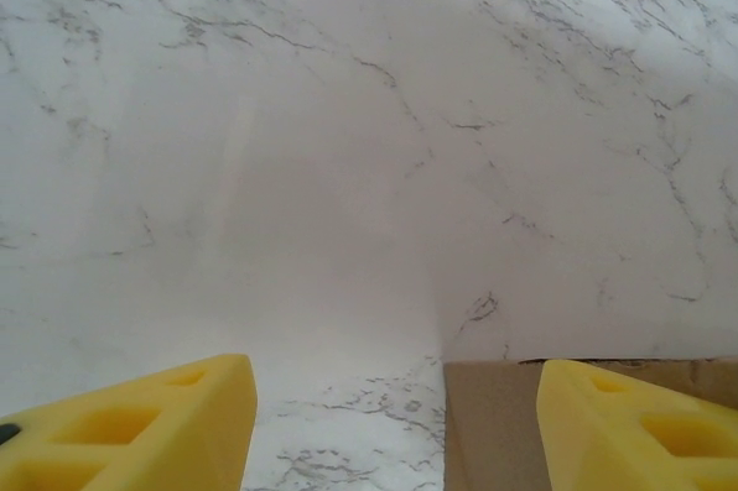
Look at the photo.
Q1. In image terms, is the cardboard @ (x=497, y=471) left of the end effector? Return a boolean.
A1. False

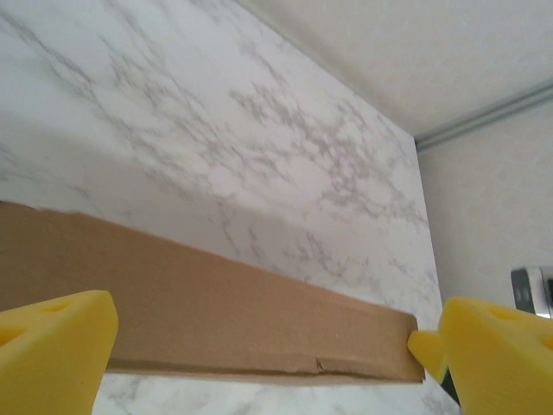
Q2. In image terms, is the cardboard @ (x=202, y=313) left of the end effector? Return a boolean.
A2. True

